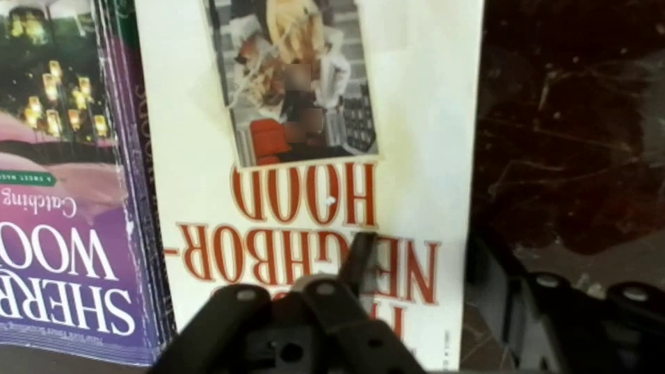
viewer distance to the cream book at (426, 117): 14.4 centimetres
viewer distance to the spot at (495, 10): 14.8 centimetres
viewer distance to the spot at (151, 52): 16.0 centimetres
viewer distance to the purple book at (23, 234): 19.8 centimetres
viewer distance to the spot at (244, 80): 15.4 centimetres
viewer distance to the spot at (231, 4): 14.8 centimetres
